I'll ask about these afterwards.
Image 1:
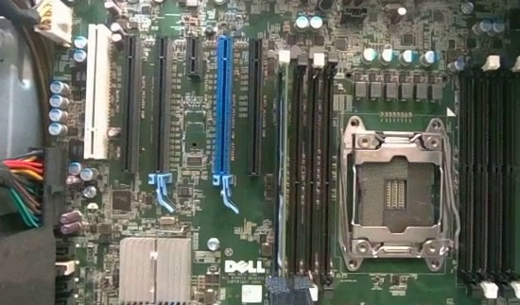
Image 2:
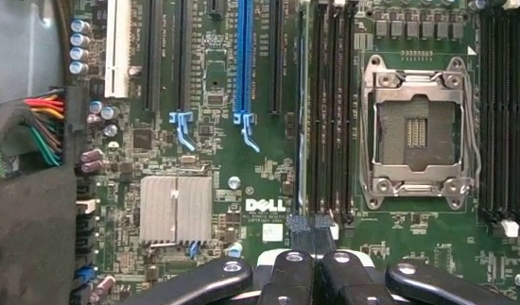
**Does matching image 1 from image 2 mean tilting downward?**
no

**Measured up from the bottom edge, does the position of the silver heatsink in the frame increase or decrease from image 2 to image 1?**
decrease

